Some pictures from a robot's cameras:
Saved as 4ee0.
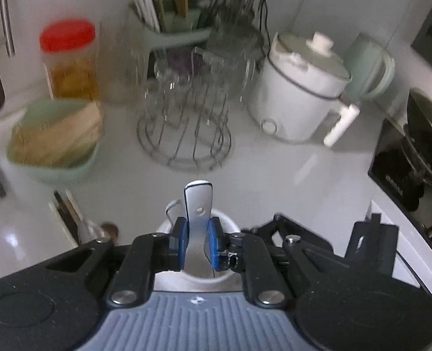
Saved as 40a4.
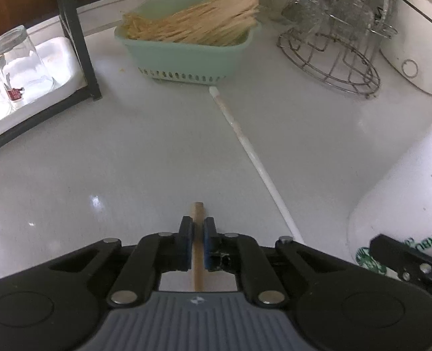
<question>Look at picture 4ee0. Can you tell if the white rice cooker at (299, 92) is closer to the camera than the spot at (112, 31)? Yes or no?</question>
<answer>No</answer>
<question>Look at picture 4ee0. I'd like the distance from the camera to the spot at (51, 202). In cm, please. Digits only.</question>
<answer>29.8</answer>
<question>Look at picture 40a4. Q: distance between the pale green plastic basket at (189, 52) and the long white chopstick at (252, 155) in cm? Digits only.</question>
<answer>10.8</answer>
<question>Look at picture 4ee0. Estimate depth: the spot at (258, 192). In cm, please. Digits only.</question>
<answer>42.1</answer>
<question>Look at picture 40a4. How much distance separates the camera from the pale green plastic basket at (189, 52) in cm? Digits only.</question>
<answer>20.3</answer>
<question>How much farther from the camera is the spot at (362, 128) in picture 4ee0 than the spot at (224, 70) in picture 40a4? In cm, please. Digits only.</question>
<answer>45.9</answer>
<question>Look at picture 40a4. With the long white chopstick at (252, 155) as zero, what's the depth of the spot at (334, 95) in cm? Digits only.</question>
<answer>6.2</answer>
